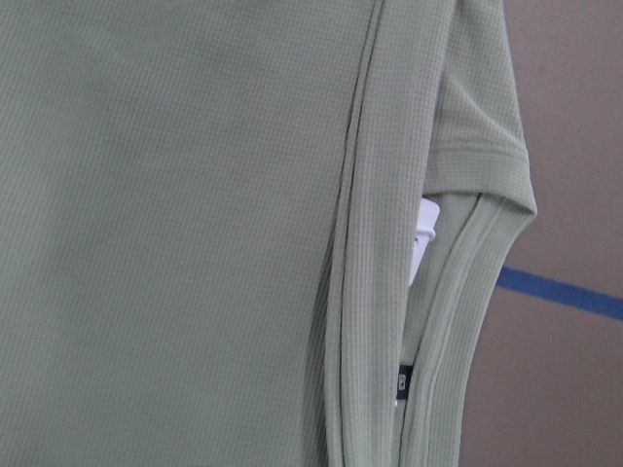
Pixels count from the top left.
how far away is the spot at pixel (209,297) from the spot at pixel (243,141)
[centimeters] 6.8 cm
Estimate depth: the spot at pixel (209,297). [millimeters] 188 mm
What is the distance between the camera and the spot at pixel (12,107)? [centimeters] 18.5 cm
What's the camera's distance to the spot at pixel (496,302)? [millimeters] 204 mm
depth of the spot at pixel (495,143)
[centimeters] 20.1 cm
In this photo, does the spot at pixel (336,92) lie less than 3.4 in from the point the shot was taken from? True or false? false
